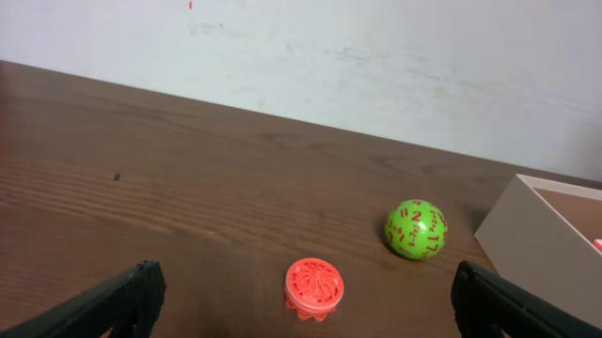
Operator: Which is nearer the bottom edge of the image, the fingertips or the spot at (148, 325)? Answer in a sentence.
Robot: The spot at (148, 325) is closer to the bottom edge than the fingertips.
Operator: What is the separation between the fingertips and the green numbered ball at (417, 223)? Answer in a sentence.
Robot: Measured at the fingertips, my distance to the green numbered ball at (417, 223) is 9.9 inches.
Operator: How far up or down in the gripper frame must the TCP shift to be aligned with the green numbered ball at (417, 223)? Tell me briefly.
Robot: Shift 4.6 inches down.
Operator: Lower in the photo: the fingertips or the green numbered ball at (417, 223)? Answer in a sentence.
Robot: The fingertips are lower in the photo.
